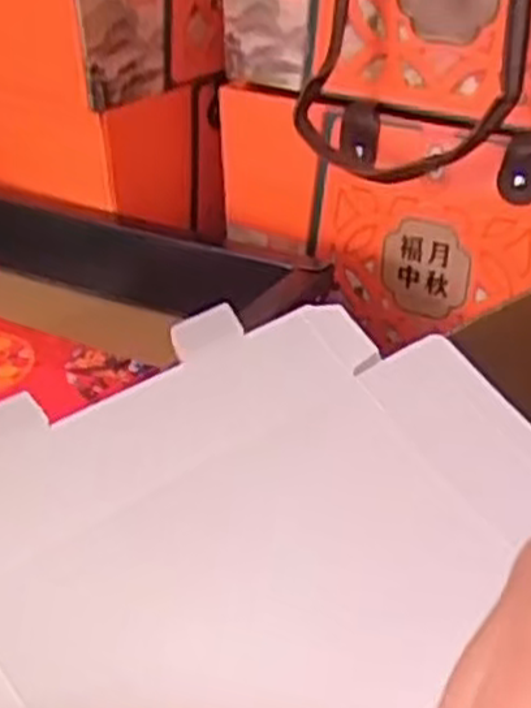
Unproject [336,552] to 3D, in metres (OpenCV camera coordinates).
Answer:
(0.028, 0.079, 0.357)

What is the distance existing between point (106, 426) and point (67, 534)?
0.047 meters

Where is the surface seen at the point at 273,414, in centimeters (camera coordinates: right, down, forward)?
(0.3, 2.6, 38.8)

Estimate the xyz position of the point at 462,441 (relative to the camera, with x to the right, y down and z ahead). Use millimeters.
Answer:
(85, 39, 398)

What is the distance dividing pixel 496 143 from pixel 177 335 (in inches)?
12.78

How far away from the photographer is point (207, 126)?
77.8 cm

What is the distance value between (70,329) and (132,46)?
20.6cm

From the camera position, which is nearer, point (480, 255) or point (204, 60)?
point (480, 255)

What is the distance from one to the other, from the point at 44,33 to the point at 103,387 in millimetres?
306

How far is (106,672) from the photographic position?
303 millimetres

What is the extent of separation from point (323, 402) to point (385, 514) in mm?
56

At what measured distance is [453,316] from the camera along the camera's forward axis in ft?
2.288

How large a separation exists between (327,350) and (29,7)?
0.422 m

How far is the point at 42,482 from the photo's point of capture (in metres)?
0.333

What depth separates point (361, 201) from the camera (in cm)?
70.3

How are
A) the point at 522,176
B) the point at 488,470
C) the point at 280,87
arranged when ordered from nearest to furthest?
the point at 488,470 < the point at 522,176 < the point at 280,87

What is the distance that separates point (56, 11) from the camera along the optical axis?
694 mm

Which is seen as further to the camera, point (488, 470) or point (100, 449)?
point (488, 470)

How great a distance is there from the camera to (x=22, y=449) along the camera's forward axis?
33.5 cm

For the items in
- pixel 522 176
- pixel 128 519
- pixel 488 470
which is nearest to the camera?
pixel 128 519

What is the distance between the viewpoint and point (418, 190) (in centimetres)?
66.5

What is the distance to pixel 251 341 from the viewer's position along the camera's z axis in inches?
15.79

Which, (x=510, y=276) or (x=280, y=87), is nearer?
(x=510, y=276)
